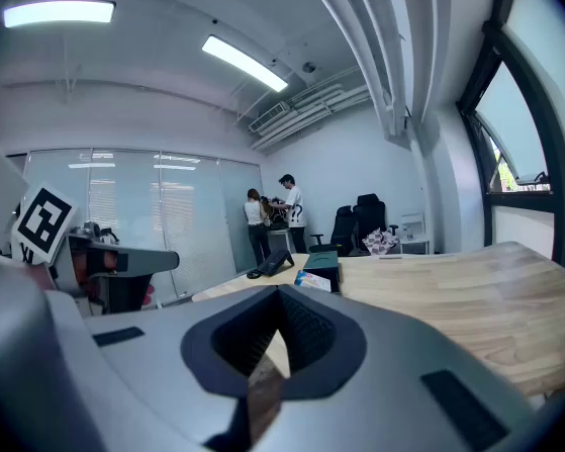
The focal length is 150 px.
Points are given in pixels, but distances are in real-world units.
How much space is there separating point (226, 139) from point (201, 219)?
1901 mm

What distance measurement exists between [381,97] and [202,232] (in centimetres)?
315.8

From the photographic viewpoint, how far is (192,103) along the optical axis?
230.4 cm

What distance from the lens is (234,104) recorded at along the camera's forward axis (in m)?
2.54

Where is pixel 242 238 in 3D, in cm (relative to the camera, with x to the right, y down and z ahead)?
(-85.3, 26.3, 317.0)

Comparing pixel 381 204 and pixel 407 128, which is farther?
pixel 381 204

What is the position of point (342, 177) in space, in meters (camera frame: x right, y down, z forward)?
(1.119, -0.892, 2.653)

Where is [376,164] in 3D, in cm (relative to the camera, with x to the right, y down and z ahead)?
(160.8, -101.8, 223.2)

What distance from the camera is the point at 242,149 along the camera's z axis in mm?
3291

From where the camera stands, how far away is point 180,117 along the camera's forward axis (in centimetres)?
217.2

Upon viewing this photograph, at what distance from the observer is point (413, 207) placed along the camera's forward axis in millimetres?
1973

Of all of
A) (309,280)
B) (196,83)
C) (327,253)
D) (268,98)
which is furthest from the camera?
(268,98)

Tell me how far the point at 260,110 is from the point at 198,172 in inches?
78.69

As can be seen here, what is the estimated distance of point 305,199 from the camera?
10.488 feet

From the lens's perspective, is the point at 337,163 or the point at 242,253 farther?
the point at 242,253

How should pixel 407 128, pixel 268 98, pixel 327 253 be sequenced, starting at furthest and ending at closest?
pixel 268 98 → pixel 407 128 → pixel 327 253

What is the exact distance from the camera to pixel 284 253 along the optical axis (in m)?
0.90

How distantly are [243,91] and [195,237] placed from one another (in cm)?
292.8

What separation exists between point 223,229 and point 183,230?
77.4 cm

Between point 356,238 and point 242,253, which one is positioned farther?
point 242,253

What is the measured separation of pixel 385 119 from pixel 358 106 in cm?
112.2

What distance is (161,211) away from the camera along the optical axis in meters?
2.05

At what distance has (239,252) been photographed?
3.10m
